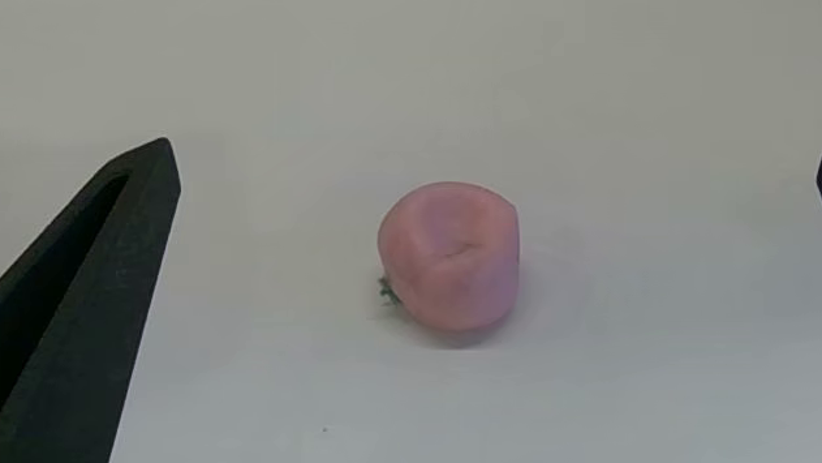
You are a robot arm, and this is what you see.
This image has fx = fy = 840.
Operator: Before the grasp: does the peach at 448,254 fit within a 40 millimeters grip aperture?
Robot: no
